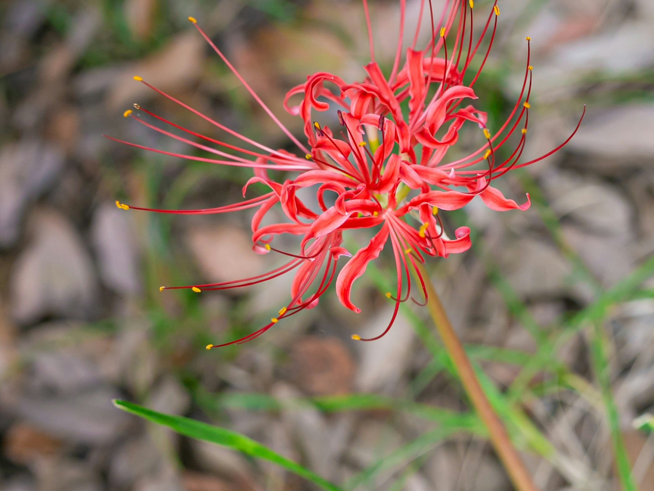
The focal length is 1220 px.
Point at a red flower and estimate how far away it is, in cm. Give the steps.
Position in the image: (373, 152)
Endpoints: (196, 288), (497, 19)
Size in pixels = sqrt((497 - 196)^2 + (288 - 19)^2) = 404 px
True size ≈ 16.5 cm
Depth = focal length * true size / size in pixels = 1220 * 16.5 / 404 = 49.8 cm
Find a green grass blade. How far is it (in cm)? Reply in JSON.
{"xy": [291, 467], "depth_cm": 53.9}
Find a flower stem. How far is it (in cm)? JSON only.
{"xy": [517, 464], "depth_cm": 56.6}
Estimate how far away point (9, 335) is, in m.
0.88
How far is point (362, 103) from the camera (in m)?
0.49
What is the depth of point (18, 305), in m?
0.89
